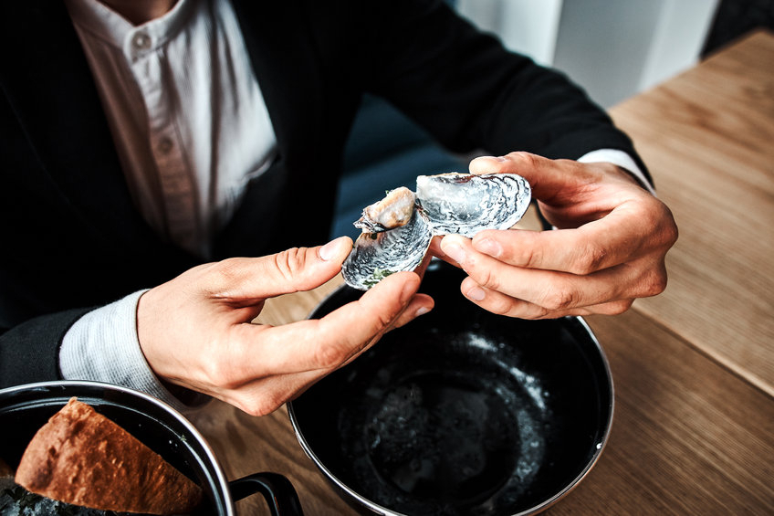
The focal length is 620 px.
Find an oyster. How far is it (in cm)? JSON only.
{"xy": [429, 220], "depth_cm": 37.3}
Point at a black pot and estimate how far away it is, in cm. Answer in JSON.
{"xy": [461, 411], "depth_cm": 38.2}
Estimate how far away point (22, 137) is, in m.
0.406
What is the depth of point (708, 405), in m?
0.393
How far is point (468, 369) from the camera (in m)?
0.409
